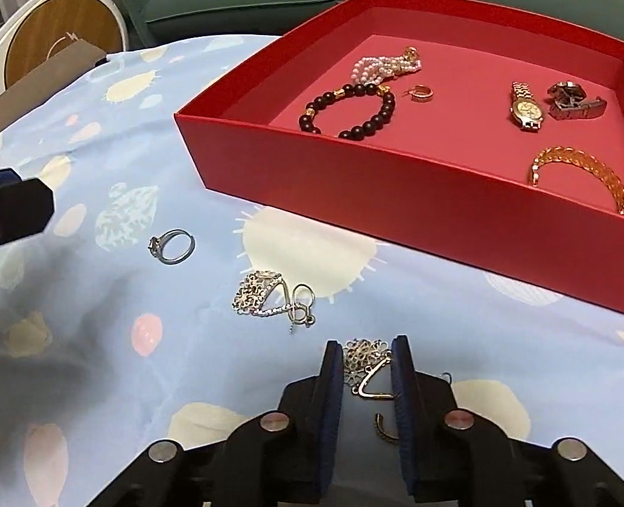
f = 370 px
please estimate depth for the spot at pixel (554, 3)
Report lengths in centimetres. Tell me briefly.
Roughly 49.7 centimeters.
please estimate depth for the spot at pixel (472, 38)
Report lengths in centimetres. Tell me briefly.
Roughly 26.0 centimeters.
please estimate depth for the spot at pixel (297, 387)
Report lengths in centimetres. Tell me briefly.
Roughly 9.7 centimeters.
please estimate depth for the spot at pixel (373, 487)
Report lengths in centimetres. Tell me briefly.
Roughly 9.9 centimeters.
please estimate depth for the spot at pixel (84, 55)
Report lengths in centimetres. Tell me briefly.
Roughly 44.4 centimeters.
please estimate depth for the spot at pixel (502, 122)
Report lengths in centimetres. Tell me briefly.
Roughly 20.0 centimeters.
